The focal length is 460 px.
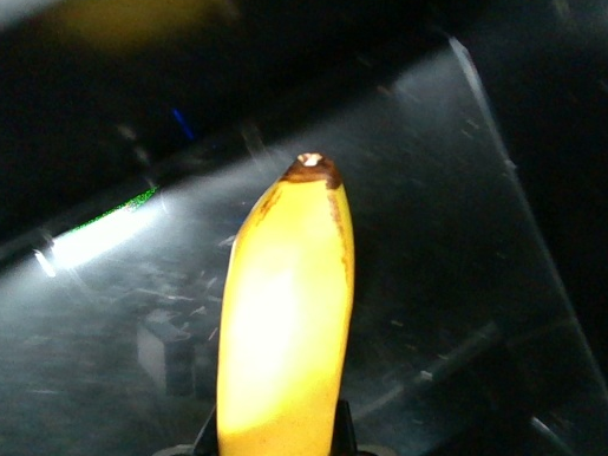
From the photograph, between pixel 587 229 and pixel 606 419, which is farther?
pixel 606 419

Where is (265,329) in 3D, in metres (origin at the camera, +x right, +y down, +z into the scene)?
(-0.010, 0.026, 0.115)

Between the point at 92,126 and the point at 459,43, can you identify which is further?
the point at 459,43

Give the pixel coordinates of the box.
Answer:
[496, 320]

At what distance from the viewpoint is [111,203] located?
0.522 feet

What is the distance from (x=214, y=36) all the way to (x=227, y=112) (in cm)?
3.6

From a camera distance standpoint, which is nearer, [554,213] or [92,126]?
[92,126]

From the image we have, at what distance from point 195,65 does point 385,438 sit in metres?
0.149

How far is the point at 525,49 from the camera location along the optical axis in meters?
0.146

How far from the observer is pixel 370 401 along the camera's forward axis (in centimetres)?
17.2

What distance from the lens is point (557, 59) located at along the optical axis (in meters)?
0.138

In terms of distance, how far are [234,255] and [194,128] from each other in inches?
2.23

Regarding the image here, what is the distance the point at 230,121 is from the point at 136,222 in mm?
48

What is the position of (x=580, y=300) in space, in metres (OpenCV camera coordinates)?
(0.107, 0.028, 0.172)

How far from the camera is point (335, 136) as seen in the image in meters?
0.165

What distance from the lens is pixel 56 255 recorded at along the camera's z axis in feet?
0.519

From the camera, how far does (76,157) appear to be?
0.144 meters

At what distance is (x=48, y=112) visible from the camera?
116 millimetres
